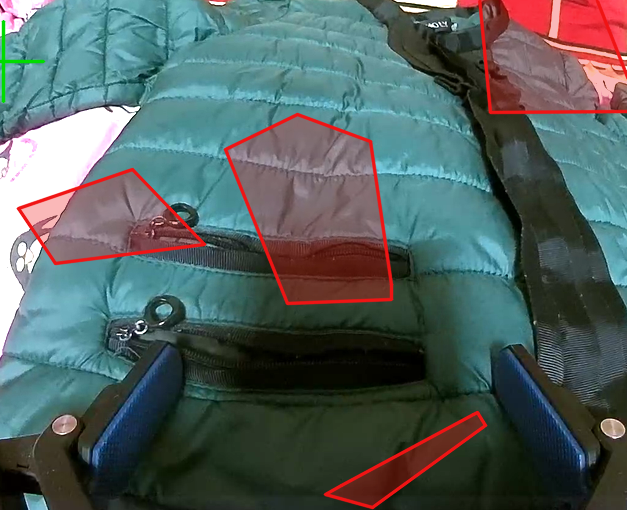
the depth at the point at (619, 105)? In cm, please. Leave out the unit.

25.8

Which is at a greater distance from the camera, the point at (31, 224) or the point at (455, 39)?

point at (455, 39)

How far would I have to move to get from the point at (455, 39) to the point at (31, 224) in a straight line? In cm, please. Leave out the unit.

38.1

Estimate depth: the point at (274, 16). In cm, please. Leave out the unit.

34.0

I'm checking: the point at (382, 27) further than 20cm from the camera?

yes

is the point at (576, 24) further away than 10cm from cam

yes

